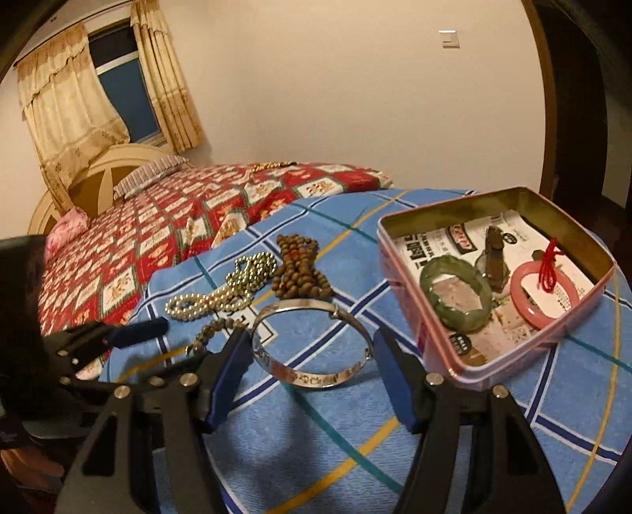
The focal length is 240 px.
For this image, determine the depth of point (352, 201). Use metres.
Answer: 0.302m
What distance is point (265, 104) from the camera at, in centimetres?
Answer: 156.0cm
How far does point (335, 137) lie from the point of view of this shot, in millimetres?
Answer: 1387mm
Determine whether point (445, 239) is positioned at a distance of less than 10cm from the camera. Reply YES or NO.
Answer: NO
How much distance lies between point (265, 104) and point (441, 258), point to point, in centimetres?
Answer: 194.6cm
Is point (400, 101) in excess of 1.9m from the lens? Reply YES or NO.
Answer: NO
